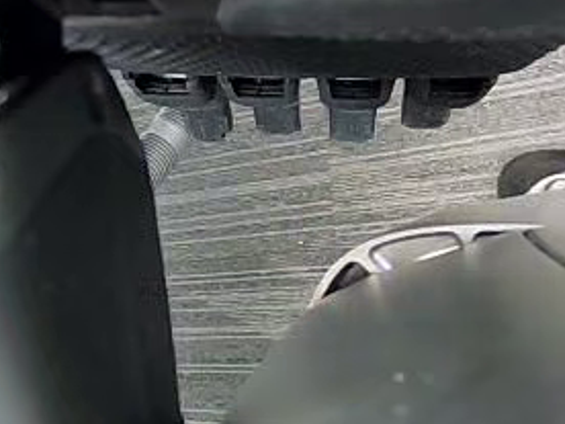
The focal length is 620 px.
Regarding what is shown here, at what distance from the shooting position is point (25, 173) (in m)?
0.05

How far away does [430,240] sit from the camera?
13.1 centimetres

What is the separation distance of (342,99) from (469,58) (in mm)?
39

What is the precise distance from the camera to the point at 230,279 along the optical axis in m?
0.75

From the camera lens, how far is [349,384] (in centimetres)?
6.9

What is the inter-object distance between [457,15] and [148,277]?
42 mm

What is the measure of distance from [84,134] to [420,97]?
0.07 meters

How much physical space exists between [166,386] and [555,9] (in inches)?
2.25

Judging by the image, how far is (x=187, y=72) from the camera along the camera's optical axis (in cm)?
9.9

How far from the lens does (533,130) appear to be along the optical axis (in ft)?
1.89

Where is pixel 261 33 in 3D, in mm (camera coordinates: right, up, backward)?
(-2, 20, -72)

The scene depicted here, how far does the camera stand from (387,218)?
649 mm

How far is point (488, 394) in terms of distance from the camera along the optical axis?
2.51 inches

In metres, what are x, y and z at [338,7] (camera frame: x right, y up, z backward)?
(0.005, 0.020, -0.061)

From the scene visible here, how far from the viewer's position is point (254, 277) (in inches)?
28.77

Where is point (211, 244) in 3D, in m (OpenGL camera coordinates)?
(-0.087, -0.041, -0.759)
